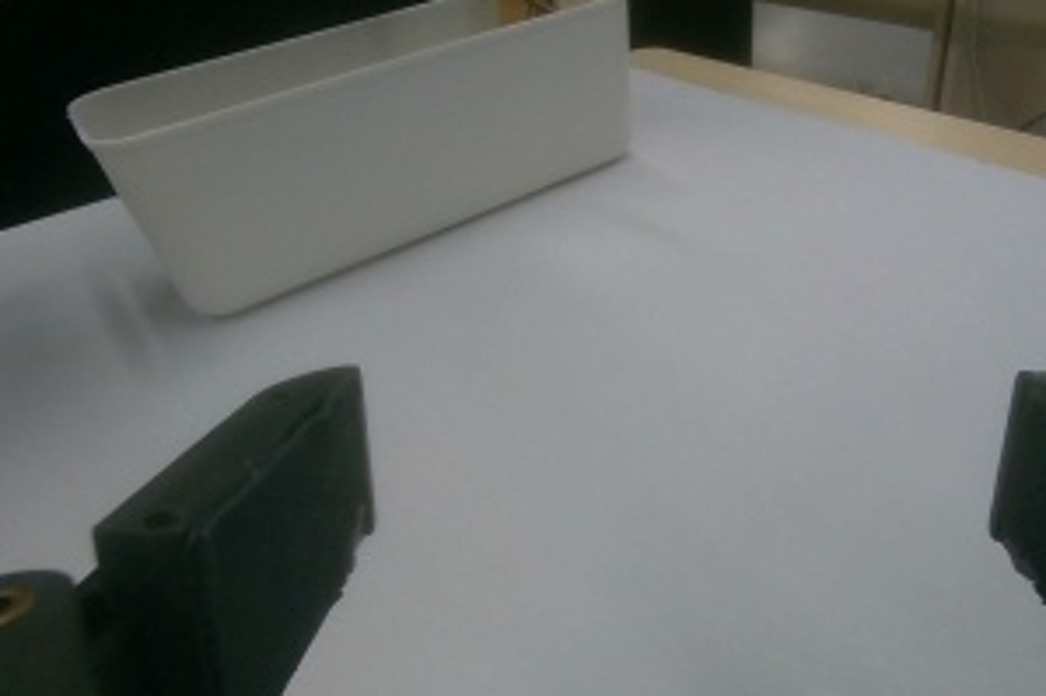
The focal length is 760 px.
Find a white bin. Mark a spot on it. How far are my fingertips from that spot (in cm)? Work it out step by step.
Where the fingertips would meet: pixel (671, 397), depth ~ 11.2 cm
White bin: pixel (295, 152), depth ~ 34.2 cm
Forward = object depth - fingertip depth = 34.2 - 11.2 = 23.0 cm
Right of the fingertips ~ -15.1 cm
Down from the fingertips ~ -9.7 cm
Total distance = sqrt(forward**2 + right**2 + down**2) = sqrt(23.0**2 + (-15.1)**2 + (-9.7)**2) = 29.2 cm
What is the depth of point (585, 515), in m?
0.25
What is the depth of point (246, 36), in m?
0.59
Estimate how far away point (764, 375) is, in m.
0.29
